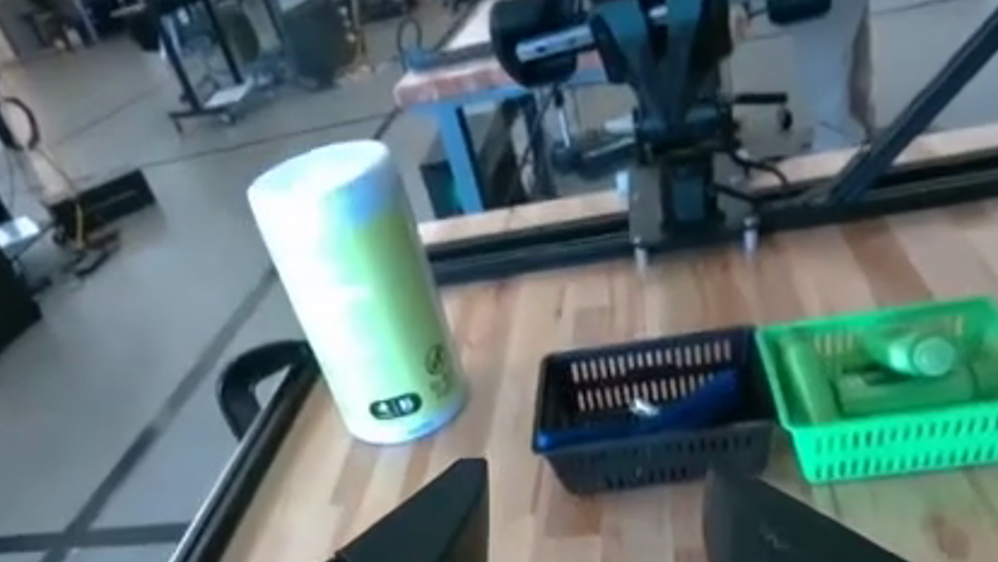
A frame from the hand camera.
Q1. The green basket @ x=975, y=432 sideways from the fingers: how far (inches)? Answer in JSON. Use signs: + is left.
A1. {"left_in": -9.9}

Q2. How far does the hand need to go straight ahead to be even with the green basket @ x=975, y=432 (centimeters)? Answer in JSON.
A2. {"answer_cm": 32.1}

